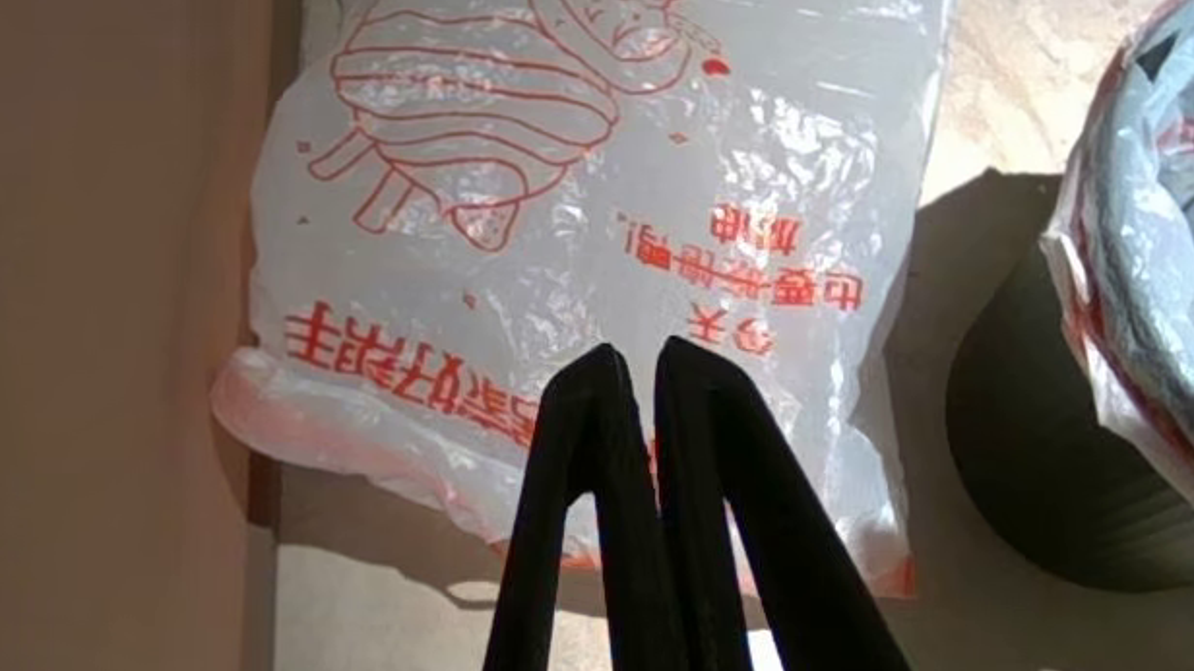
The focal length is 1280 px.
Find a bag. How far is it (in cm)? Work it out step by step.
Location: (596, 142)
Edge pixels: (261, 157), (908, 235)
Span in the image = √((908 − 261)² + (235 − 157)²) = 652 px
Real span ≈ 36.5 cm
Distance = focal length × real span ÷ span in the image = 1280 × 36.5 ÷ 652 = 71.7 cm
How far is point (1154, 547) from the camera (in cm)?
65.0
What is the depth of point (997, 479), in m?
0.723
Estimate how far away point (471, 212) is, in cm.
65.7
